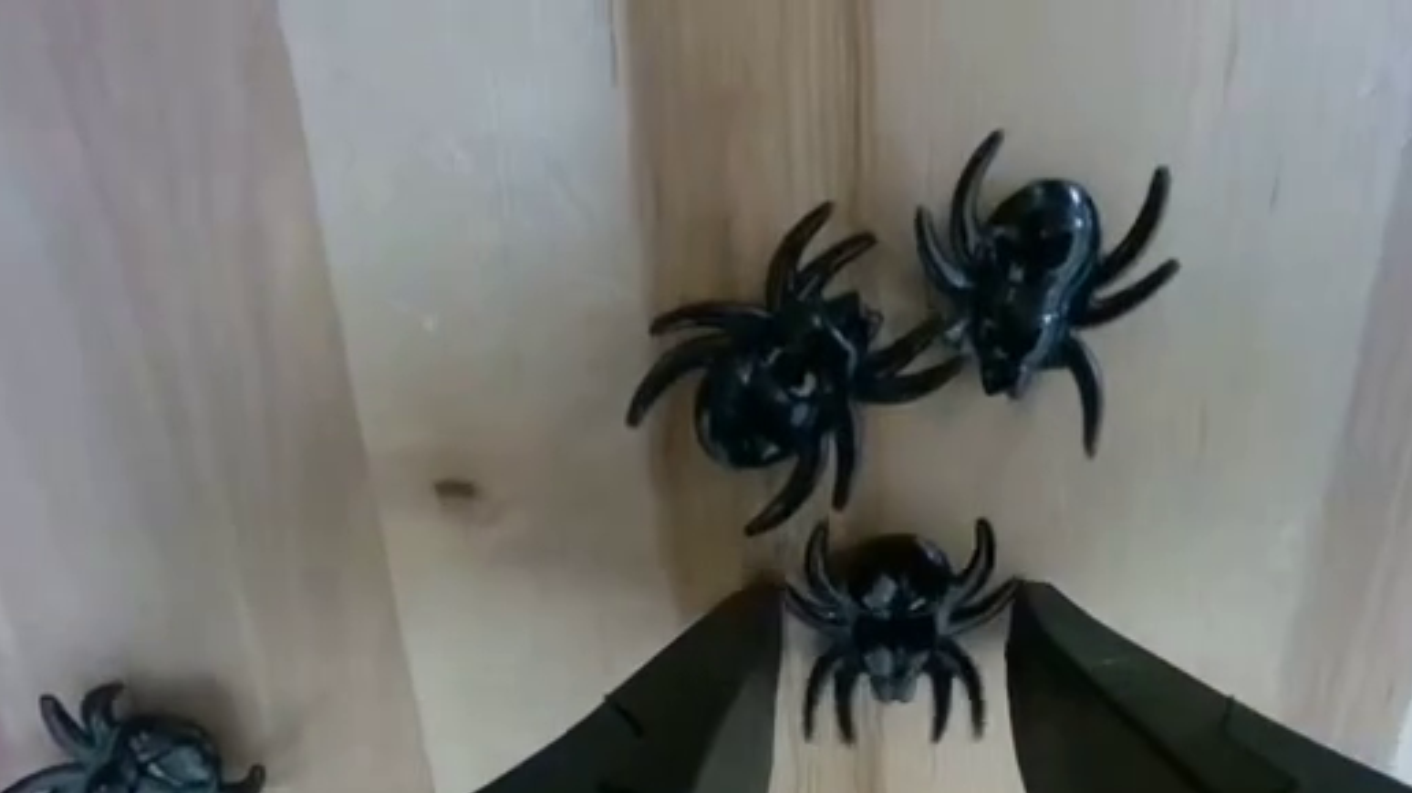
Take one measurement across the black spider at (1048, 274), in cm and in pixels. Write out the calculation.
Real span ≈ 2.5 cm
Endpoints: (919, 216), (1128, 311)
Apparent span = sqrt((1128 - 919)^2 + (311 - 216)^2) = 230 px
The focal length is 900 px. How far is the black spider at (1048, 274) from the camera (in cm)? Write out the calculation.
Depth = focal length * real span / apparent span = 900 * 2.5 / 230 = 9.8 cm
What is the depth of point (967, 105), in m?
0.09
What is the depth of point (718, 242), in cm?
9.1
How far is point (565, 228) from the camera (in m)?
0.09
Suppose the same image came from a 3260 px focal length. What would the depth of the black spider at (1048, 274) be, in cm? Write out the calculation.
Depth = focal length * real span / apparent span = 3260 * 2.5 / 230 = 35.4 cm
